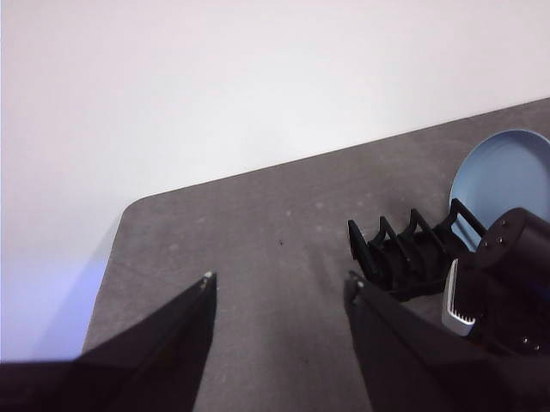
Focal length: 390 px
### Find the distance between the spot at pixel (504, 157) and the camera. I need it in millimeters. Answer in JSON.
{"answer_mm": 584}

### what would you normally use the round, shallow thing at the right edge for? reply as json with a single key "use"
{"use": "holding or serving food"}

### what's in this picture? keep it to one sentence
a robot gripper's view of a dark grey tabletop against a pale background, with a black slotted rack, a light blue plate and some dark objects, one with a white bristly or ridged part, over on the right.

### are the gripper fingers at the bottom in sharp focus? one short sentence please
no, they look dark and blurry.

